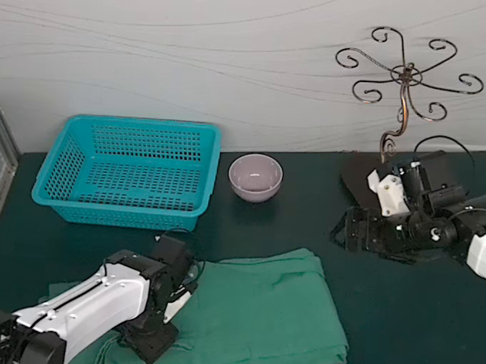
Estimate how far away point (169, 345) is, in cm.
81.7
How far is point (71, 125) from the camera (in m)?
1.16
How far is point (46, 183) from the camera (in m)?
1.06
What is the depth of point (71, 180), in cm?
114.6
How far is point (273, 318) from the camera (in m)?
0.93
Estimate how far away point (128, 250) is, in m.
0.71
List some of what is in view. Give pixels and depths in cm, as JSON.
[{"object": "teal plastic basket", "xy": [168, 166], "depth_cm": 120.1}, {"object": "small pink bowl", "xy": [255, 177], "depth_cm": 114.5}]
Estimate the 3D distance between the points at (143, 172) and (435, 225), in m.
0.74
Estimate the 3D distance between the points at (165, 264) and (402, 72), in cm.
54.3
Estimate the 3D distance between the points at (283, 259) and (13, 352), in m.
0.59
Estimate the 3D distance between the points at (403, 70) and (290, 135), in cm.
35.2
